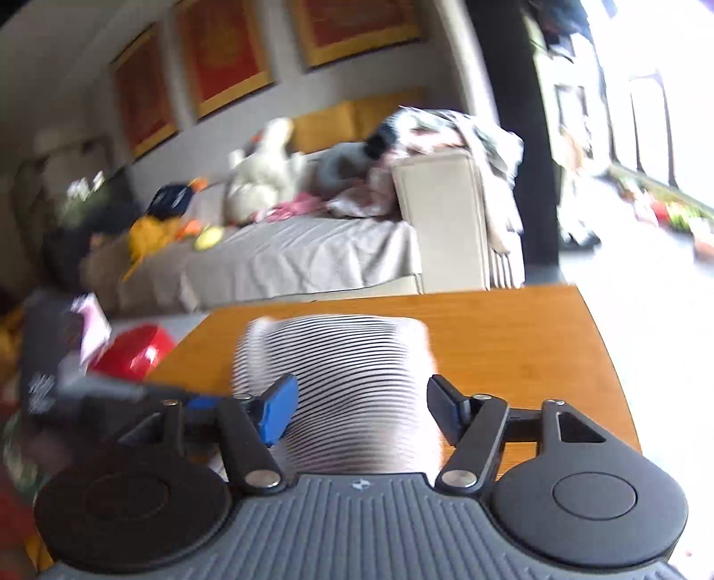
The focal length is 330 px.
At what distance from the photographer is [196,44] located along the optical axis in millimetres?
1648

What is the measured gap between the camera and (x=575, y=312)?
326mm

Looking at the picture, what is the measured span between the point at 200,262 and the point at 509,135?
1.454 m

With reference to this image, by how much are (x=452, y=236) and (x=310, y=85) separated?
4.575 feet

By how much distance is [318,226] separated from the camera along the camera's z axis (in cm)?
127.9

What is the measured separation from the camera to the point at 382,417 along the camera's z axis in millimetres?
181

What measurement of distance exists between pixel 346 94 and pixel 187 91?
1.293 m

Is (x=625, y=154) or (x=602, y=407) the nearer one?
(x=602, y=407)

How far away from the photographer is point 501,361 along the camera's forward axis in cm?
29.8

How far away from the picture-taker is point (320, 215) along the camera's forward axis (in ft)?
4.626

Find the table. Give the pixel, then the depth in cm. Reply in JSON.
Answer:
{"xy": [513, 339], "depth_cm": 32.0}

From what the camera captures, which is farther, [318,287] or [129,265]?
[129,265]

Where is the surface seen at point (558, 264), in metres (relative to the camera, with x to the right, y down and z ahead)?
(1.011, -0.193, 1.485)

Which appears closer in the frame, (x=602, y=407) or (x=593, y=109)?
(x=602, y=407)

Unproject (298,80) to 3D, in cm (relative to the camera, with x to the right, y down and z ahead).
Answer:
(-37.8, -134.3, 166.8)

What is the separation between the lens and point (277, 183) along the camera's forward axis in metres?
1.651

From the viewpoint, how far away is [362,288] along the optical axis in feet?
3.937

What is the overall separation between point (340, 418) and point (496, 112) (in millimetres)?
1445
